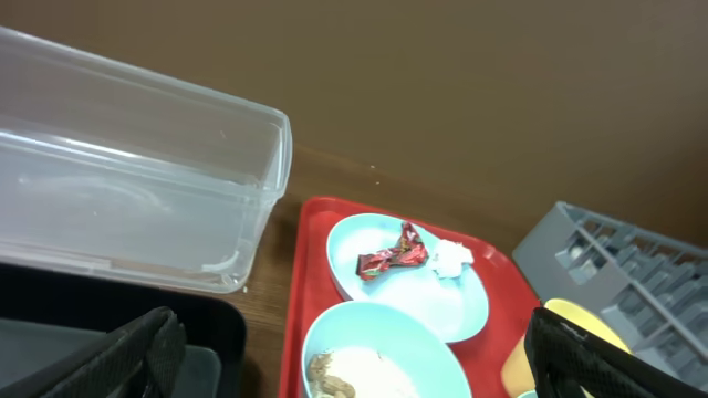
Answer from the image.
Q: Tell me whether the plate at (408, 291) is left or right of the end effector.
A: right
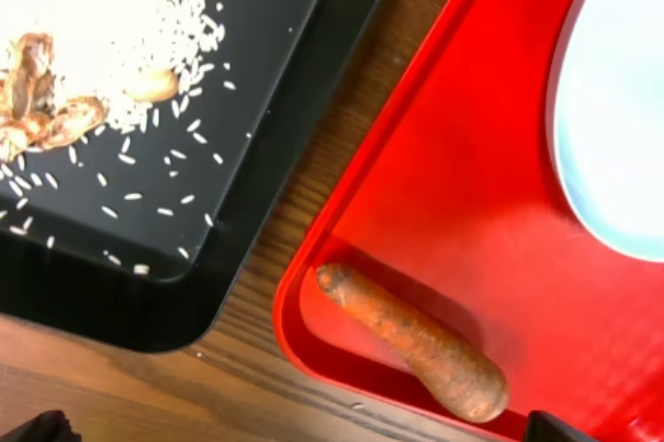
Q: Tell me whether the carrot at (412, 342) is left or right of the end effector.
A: right
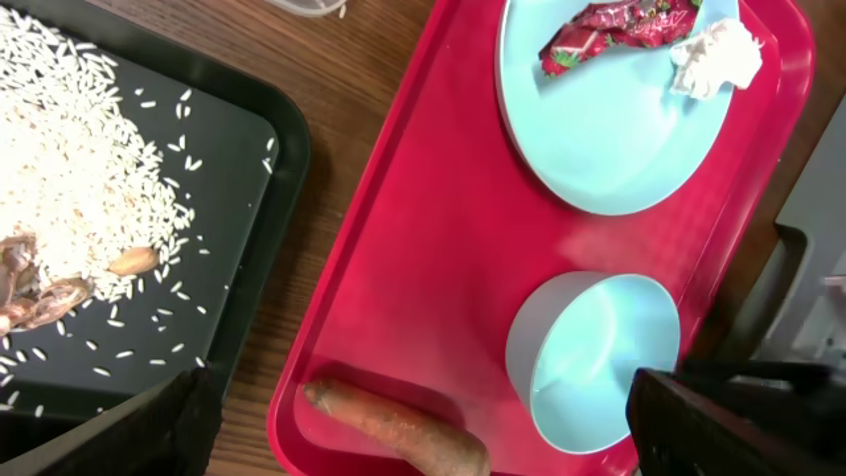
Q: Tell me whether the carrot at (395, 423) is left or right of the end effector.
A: left
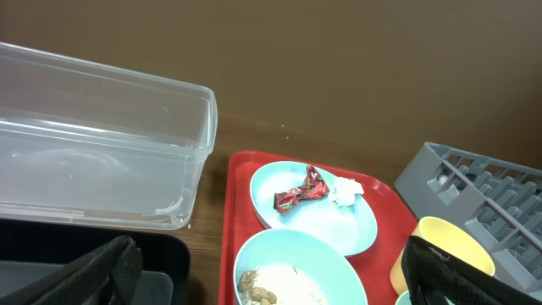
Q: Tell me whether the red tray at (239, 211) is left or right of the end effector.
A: left
